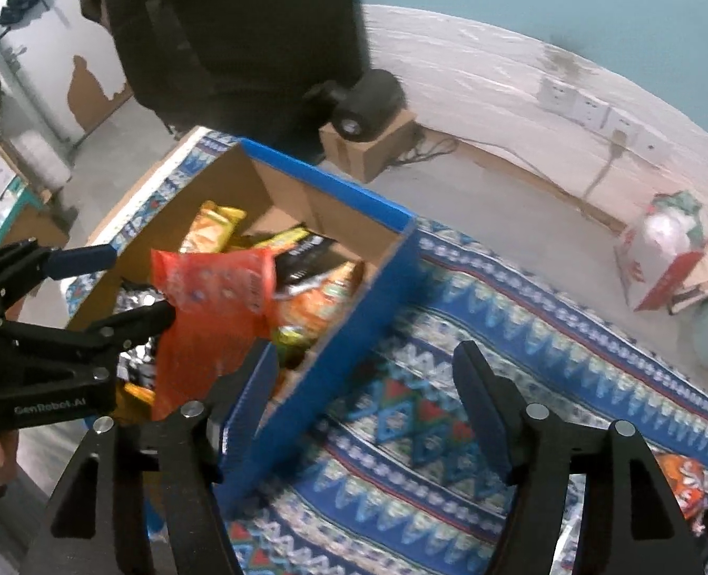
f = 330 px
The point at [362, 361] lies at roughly 29.2 centimeters from the camera.
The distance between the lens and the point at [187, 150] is 48.3 centimeters.
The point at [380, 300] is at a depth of 23.3 centimeters.
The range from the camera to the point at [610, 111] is 46.3 centimeters.
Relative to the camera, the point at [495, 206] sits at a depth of 77.7 centimeters.
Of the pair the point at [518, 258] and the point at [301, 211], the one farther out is the point at [518, 258].
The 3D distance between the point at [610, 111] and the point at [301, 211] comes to 69.0 centimeters.
